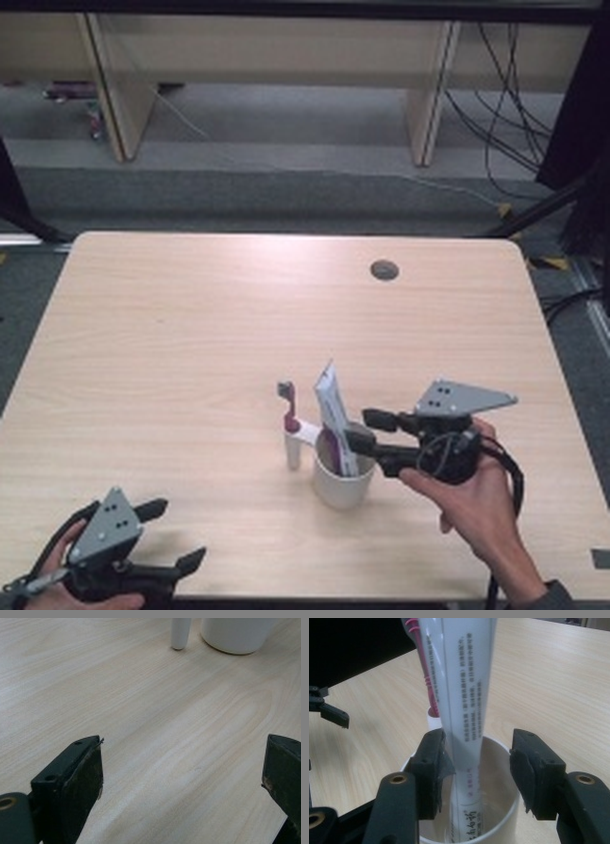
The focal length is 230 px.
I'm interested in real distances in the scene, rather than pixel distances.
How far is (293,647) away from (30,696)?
0.272 metres

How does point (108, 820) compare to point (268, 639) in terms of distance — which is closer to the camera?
point (108, 820)

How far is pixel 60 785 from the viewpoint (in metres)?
0.066

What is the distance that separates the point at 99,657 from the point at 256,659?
15.8 cm

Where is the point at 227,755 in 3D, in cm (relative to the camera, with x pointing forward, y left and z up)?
(15.3, -5.4, -1.7)

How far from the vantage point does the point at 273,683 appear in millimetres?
203

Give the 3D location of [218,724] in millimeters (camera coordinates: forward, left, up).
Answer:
(169, -52, 5)

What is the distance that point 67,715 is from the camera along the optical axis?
0.551 ft

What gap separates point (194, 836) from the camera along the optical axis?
0.119m

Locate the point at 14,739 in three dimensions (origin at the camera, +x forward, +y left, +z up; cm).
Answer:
(15.3, 8.9, -0.5)

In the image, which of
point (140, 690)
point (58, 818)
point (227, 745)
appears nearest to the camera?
point (58, 818)

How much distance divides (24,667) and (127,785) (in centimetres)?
14.3

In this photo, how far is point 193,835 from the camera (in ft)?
0.393

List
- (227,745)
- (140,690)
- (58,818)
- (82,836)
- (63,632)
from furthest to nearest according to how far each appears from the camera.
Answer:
(63,632) → (140,690) → (227,745) → (82,836) → (58,818)

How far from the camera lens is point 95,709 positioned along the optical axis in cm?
17.3

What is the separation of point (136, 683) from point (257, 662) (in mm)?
129

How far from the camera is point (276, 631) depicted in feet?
0.876

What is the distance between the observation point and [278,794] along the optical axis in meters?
0.081

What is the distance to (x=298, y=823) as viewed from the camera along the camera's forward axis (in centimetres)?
7.0

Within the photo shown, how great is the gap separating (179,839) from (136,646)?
0.603ft

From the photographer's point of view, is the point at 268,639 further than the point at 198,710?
Yes

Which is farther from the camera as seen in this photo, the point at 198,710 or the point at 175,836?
the point at 198,710

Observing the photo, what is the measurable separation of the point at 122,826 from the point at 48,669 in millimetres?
149
